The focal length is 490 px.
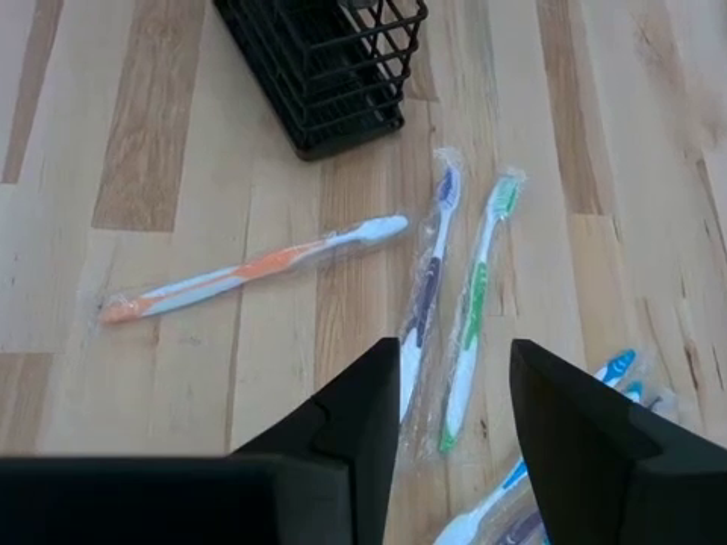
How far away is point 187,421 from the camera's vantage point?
0.904 feet

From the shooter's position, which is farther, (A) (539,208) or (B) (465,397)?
(A) (539,208)

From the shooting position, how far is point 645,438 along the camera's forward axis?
60mm

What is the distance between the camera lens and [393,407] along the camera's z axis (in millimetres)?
86

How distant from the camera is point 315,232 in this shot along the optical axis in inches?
12.56

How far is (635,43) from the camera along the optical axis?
406 millimetres

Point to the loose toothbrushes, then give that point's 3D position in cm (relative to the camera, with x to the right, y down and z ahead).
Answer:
(429, 288), at (4.2, 1.0, 30.9)

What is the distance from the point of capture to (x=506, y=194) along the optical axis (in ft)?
1.09

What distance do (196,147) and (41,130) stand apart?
9.1 cm

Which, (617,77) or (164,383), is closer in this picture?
(164,383)

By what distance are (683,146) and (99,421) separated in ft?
1.48

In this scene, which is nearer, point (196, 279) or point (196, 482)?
point (196, 482)

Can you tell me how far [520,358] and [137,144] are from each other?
305 millimetres

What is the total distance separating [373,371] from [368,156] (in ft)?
0.90

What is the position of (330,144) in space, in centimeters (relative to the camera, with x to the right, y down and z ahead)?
(-2.1, -8.5, 32.9)

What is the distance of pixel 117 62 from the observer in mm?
343

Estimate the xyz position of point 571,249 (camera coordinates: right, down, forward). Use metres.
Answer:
(0.147, -0.017, 0.334)

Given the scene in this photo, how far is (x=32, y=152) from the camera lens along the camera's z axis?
0.32 m
